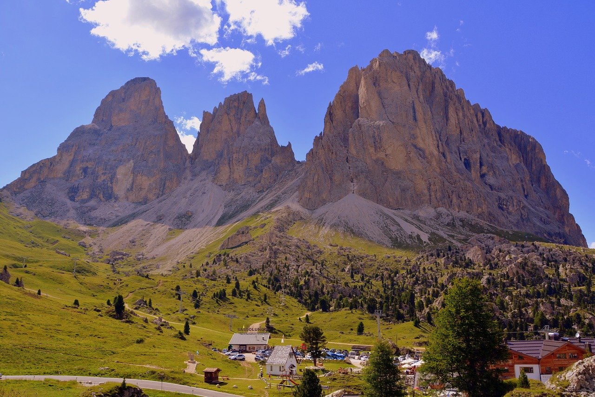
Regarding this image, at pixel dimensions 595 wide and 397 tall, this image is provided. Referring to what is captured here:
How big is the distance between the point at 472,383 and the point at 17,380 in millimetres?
48877

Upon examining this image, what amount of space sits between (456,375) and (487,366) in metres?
3.80

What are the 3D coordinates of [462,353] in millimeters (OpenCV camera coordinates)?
(14958, 14011, 43062)

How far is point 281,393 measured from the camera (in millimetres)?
64812

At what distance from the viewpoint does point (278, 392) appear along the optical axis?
66.2 metres

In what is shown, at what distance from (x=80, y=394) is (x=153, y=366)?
29.7m

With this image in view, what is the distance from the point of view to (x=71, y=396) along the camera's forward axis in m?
48.0

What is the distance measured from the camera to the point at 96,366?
67062 millimetres

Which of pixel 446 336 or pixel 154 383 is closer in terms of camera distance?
pixel 446 336

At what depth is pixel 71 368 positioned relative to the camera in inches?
2525

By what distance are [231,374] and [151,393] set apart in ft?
84.5

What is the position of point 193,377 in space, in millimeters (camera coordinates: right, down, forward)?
(-15094, 25818, 68812)

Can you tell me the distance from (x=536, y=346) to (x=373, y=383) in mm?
19956

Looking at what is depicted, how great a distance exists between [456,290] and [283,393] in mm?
31783

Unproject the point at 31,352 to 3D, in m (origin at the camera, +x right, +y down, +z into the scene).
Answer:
(-37.80, 21.82, 67.69)

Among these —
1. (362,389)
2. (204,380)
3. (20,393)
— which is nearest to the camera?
(20,393)

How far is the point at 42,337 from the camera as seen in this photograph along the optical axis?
76812 mm

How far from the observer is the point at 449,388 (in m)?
43.9

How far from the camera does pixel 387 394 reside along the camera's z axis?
5262cm

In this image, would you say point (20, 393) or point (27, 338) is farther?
point (27, 338)

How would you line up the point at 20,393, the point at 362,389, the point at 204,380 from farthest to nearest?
the point at 204,380
the point at 362,389
the point at 20,393

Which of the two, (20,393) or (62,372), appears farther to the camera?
(62,372)

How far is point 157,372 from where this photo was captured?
6700cm
